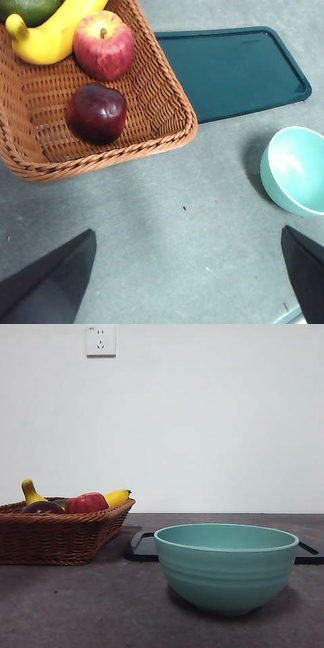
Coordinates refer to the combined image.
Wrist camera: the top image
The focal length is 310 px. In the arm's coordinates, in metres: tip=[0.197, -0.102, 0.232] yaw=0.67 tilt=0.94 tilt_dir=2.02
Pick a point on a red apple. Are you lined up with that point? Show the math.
Red apple: pixel (104, 45)
Where the gripper would land if it went straight down: (128, 304)
Error right in the picture ≈ -0.060 m
Error up in the picture ≈ 0.248 m
Picture right, in the arm's axes = (cos(yaw), sin(yaw)) = (cos(0.67), sin(0.67)) = (0.784, 0.621)
Picture up, in the arm's axes = (-sin(yaw), cos(yaw)) = (-0.621, 0.784)
Move = error right × picture right + error up × picture up = -0.060 × (0.784, 0.621) + 0.248 × (-0.621, 0.784) = (-0.201, 0.157) m
Goal = tip + move = (0.197, -0.102) + (-0.201, 0.157) = (-0.004, 0.055) m
Length of the move = √((-0.201)² + 0.157²) = 0.255 m
Lined up (within 0.02 m)? 0.255 ≥ 0.02, so no
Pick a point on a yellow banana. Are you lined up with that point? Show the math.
Yellow banana: pixel (53, 34)
Where the gripper would land if it went straight down: (128, 304)
Error right in the picture ≈ -0.116 m
Error up in the picture ≈ 0.259 m
Picture right, in the arm's axes = (cos(yaw), sin(yaw)) = (cos(0.67), sin(0.67)) = (0.784, 0.621)
Picture up, in the arm's axes = (-sin(yaw), cos(yaw)) = (-0.621, 0.784)
Move = error right × picture right + error up × picture up = -0.116 × (0.784, 0.621) + 0.259 × (-0.621, 0.784) = (-0.252, 0.131) m
Goal = tip + move = (0.197, -0.102) + (-0.252, 0.131) = (-0.055, 0.029) m
Length of the move = √((-0.252)² + 0.131²) = 0.284 m
Lined up (within 0.02 m)? 0.284 ≥ 0.02, so no
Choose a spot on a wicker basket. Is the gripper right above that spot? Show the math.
Wicker basket: pixel (165, 94)
Where the gripper would land if it went straight down: (128, 304)
Error right in the picture ≈ 0.015 m
Error up in the picture ≈ 0.223 m
Picture right, in the arm's axes = (cos(yaw), sin(yaw)) = (cos(0.67), sin(0.67)) = (0.784, 0.621)
Picture up, in the arm's axes = (-sin(yaw), cos(yaw)) = (-0.621, 0.784)
Move = error right × picture right + error up × picture up = 0.015 × (0.784, 0.621) + 0.223 × (-0.621, 0.784) = (-0.127, 0.184) m
Goal = tip + move = (0.197, -0.102) + (-0.127, 0.184) = (0.070, 0.082) m
Length of the move = √((-0.127)² + 0.184²) = 0.224 m
Lined up (within 0.02 m)? 0.224 ≥ 0.02, so no
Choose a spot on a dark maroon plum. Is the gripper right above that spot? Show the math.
Dark maroon plum: pixel (96, 112)
Where the gripper would land if it went straight down: (128, 304)
Error right in the picture ≈ -0.057 m
Error up in the picture ≈ 0.164 m
Picture right, in the arm's axes = (cos(yaw), sin(yaw)) = (cos(0.67), sin(0.67)) = (0.784, 0.621)
Picture up, in the arm's axes = (-sin(yaw), cos(yaw)) = (-0.621, 0.784)
Move = error right × picture right + error up × picture up = -0.057 × (0.784, 0.621) + 0.164 × (-0.621, 0.784) = (-0.147, 0.093) m
Goal = tip + move = (0.197, -0.102) + (-0.147, 0.093) = (0.050, -0.009) m
Length of the move = √((-0.147)² + 0.093²) = 0.174 m
Lined up (within 0.02 m)? 0.174 ≥ 0.02, so no
